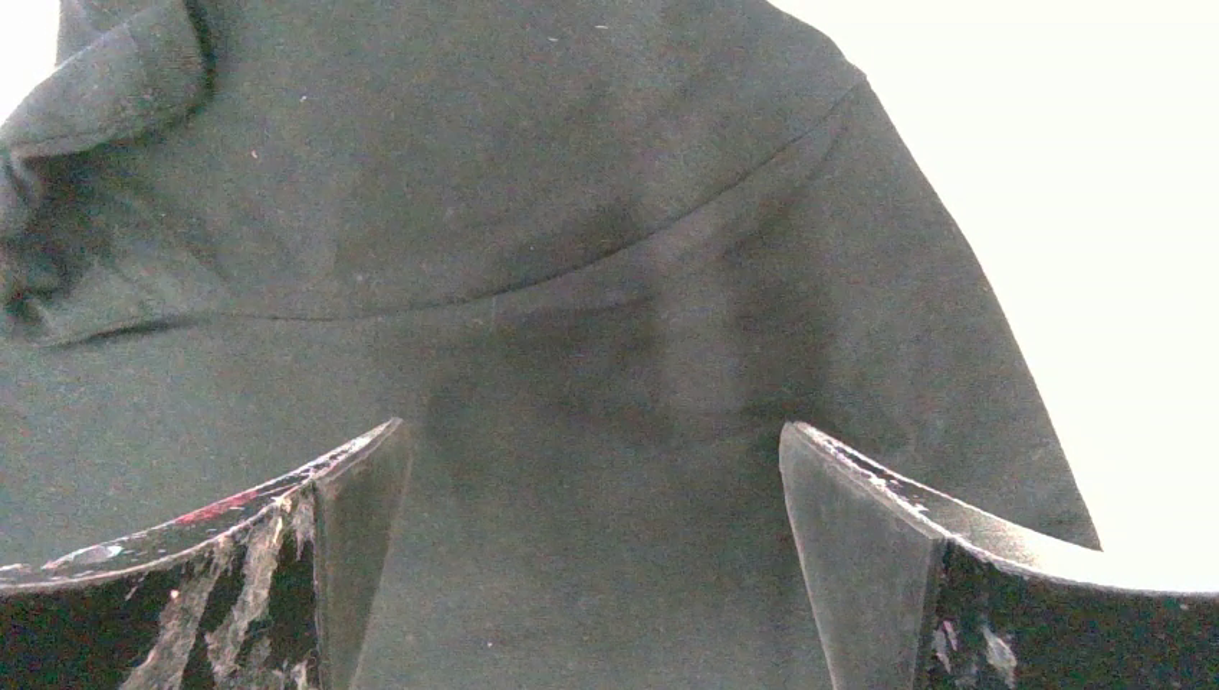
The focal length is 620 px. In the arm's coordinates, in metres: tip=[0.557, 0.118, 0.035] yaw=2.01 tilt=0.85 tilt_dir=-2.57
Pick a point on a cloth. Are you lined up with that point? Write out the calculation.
Cloth: at (503, 173)
Going straight down, the gripper lands at: (600, 427)
Offset right in the image ≈ -0.024 m
Offset up in the image ≈ 0.064 m
Image right, in the arm's axes = (cos(yaw), sin(yaw)) = (cos(2.01), sin(2.01)) = (-0.425, 0.905)
Image up, in the arm's axes = (-sin(yaw), cos(yaw)) = (-0.905, -0.425)
Move = offset right × image right + offset up × image up = -0.024 × (-0.425, 0.905) + 0.064 × (-0.905, -0.425) = (-0.048, -0.049) m
Target = tip + move = (0.557, 0.118) + (-0.048, -0.049) = (0.509, 0.069) m
Length of the move = √((-0.048)² + (-0.049)²) = 0.069 m
Lined up (within 0.02 m)? 0.069 ≥ 0.02, so no
